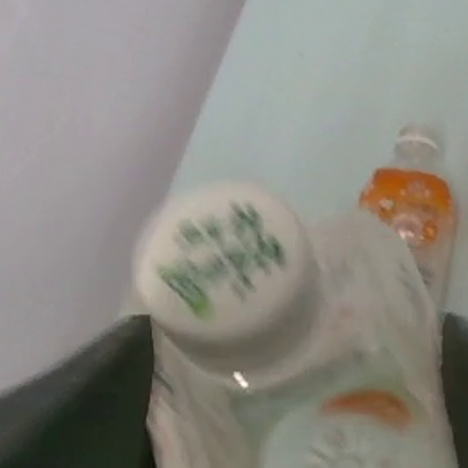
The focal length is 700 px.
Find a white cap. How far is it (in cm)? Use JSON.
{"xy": [224, 263], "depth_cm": 12.1}
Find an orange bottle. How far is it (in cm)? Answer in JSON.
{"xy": [406, 192], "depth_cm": 47.0}
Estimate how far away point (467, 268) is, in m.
0.479
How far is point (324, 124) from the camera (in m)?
0.636
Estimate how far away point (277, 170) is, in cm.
65.6
